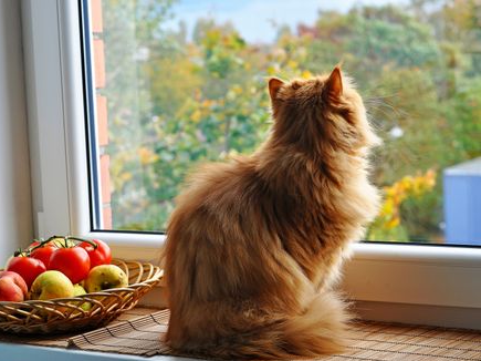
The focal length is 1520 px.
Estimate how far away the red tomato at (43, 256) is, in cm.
232.3
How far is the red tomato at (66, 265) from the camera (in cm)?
227.0
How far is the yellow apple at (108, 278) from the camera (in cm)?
226.3
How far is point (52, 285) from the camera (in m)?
2.220
